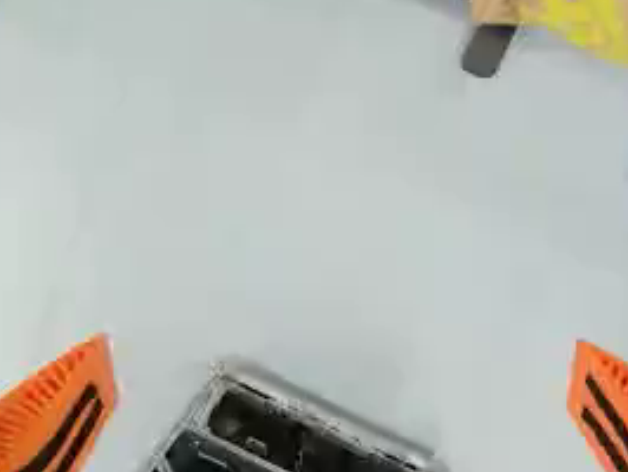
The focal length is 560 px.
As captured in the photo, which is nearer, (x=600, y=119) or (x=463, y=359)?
(x=600, y=119)

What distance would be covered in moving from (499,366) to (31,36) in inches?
48.54

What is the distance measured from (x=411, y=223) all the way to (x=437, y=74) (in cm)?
30.4

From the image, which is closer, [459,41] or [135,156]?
[459,41]

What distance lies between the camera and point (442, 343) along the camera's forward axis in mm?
1209

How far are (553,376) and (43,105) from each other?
1.252 meters

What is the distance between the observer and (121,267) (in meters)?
1.309

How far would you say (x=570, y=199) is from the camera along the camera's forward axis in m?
1.107

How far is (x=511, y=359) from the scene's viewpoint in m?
1.188

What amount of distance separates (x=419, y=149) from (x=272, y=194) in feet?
1.061

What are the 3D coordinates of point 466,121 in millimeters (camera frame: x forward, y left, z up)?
(1116, -307, 230)

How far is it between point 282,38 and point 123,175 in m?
0.458

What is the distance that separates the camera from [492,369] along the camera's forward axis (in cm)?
119.9

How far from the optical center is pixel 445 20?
42.85 inches

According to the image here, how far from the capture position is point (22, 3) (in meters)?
1.233

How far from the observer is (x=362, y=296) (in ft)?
4.010

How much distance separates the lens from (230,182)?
4.032 ft

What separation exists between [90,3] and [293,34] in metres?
0.440

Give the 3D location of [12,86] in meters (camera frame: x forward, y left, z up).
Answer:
(1.271, 0.658, 0.330)

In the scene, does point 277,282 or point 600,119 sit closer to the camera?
point 600,119

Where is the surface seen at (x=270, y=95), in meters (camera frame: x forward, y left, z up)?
(1.179, 0.088, 0.292)
